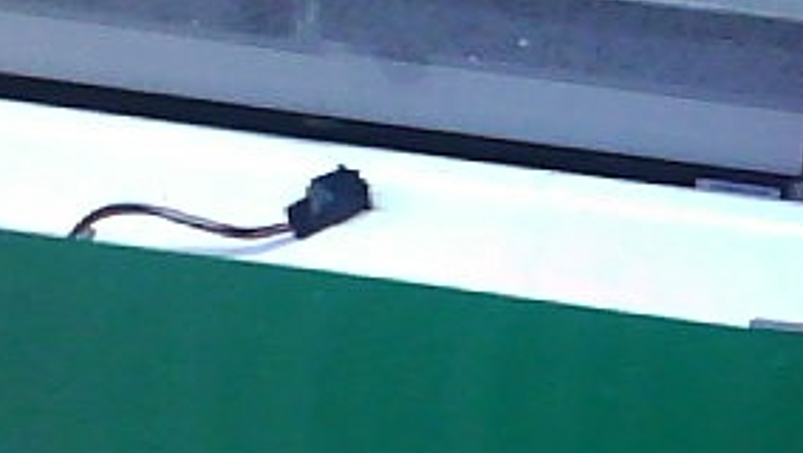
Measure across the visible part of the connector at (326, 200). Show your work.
Actual size ≈ 3.7 cm
Opposite edges: (288, 217), (366, 184)
Apparent size = √((366 − 288)² + (217 − 184)²) = 85 px
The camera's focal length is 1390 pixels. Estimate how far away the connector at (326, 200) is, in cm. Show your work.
Depth = focal length × actual size / apparent size = 1390 × 3.7 / 85 = 60.5 cm
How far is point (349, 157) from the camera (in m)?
0.649
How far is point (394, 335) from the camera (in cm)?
45.7
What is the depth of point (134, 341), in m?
0.450
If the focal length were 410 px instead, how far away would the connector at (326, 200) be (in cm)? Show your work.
Depth = focal length × actual size / apparent size = 410 × 3.7 / 85 = 17.8 cm
